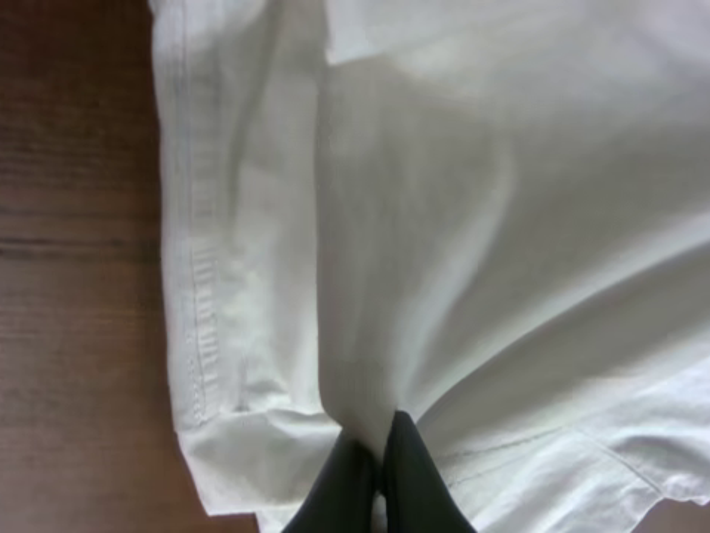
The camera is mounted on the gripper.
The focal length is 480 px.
The 3D distance between point (306, 440) and point (645, 45) comes to 0.16 metres.
Seen from the camera, point (645, 45) lies at a depth of 0.13 metres.
The estimated depth of point (463, 73) from the camera is 0.13 metres.
